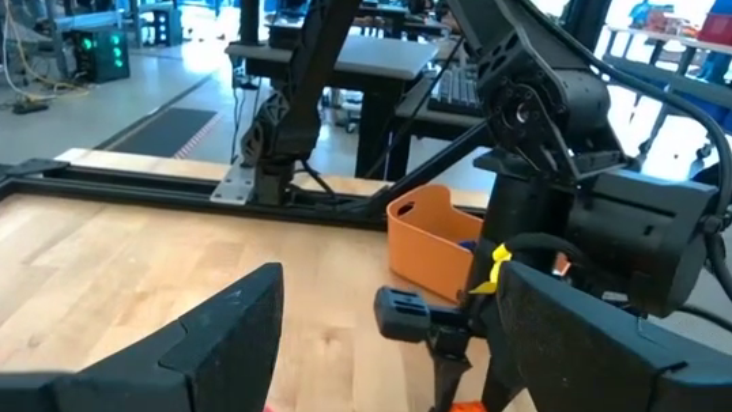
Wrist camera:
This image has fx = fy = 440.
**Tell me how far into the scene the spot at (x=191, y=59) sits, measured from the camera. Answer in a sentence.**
The spot at (x=191, y=59) appears at a camera distance of 522 cm.

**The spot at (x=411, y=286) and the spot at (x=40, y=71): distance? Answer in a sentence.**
The distance from the spot at (x=411, y=286) to the spot at (x=40, y=71) is 500 cm.

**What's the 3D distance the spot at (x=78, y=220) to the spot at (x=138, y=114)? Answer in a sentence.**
The spot at (x=138, y=114) lies at a distance from the spot at (x=78, y=220) of about 339 cm.

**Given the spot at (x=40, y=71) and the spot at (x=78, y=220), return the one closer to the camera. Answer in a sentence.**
Between the spot at (x=40, y=71) and the spot at (x=78, y=220), the one closer to the camera is the spot at (x=78, y=220).

